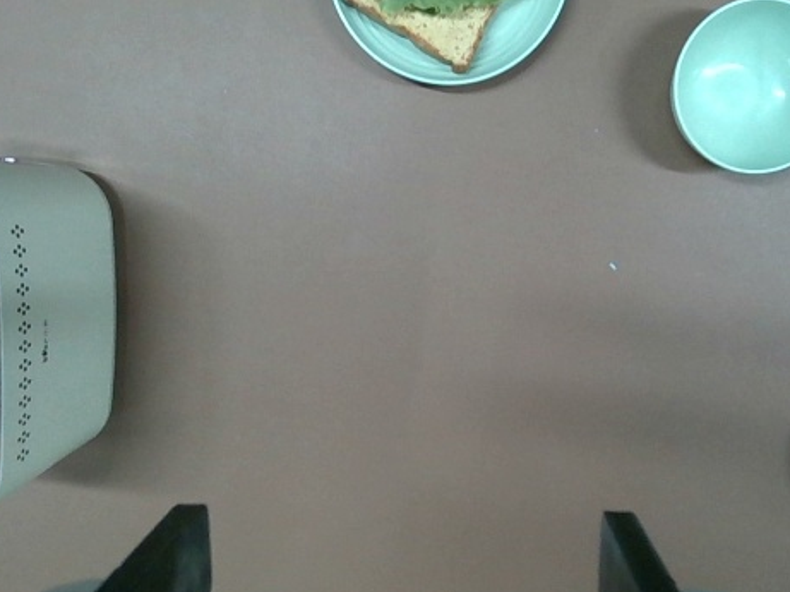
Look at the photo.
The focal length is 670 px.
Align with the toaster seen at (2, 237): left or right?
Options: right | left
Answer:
left
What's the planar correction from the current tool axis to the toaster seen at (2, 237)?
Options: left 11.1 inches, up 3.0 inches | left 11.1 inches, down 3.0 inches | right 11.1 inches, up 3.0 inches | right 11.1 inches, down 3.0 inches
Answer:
left 11.1 inches, up 3.0 inches
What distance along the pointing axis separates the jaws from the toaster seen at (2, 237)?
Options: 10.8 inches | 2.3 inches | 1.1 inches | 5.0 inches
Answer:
10.8 inches
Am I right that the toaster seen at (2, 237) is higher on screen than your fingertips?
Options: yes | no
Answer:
yes
